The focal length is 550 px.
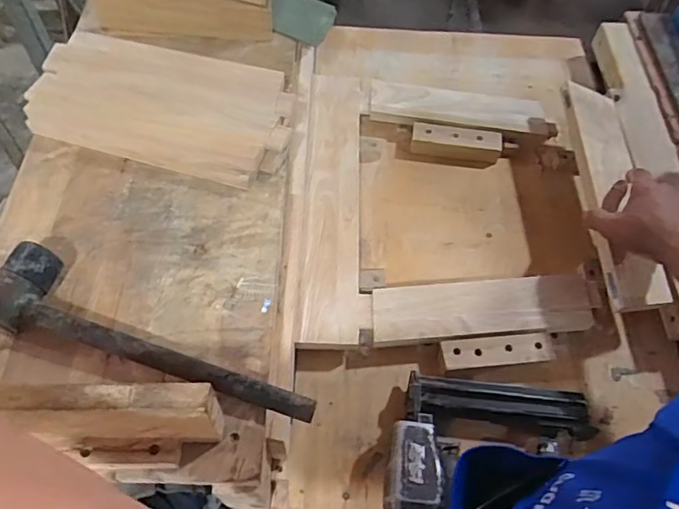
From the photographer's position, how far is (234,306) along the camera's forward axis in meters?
0.557

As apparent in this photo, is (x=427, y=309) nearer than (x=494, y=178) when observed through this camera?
Yes

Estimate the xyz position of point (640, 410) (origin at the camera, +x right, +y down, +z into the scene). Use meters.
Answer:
(0.365, 0.189, 0.663)

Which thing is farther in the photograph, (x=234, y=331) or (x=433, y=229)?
(x=433, y=229)

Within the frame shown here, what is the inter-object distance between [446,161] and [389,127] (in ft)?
0.349

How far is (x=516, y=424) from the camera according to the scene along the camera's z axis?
2.092 ft

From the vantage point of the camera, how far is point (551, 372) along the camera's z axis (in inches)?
27.02

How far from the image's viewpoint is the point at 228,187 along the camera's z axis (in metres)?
0.633

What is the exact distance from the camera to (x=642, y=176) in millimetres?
678

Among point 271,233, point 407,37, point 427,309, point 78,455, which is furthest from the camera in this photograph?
point 407,37

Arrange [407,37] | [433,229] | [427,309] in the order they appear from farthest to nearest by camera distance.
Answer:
[407,37] > [433,229] > [427,309]

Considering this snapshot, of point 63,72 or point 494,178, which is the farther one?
point 494,178

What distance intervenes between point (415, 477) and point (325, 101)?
578 millimetres

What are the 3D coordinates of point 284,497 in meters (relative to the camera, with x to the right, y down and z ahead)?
(-0.062, 0.273, 0.615)

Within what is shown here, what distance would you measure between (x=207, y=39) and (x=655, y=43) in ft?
2.386

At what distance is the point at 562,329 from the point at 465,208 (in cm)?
23.0

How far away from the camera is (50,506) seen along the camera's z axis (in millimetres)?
282

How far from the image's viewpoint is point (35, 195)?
0.617 m

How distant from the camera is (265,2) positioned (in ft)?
2.339

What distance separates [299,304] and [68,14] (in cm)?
126.5

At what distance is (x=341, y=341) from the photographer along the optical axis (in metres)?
0.663

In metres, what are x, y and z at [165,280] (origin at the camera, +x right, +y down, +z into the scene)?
(-0.182, 0.027, 0.571)

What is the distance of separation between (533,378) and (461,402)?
11.0 centimetres
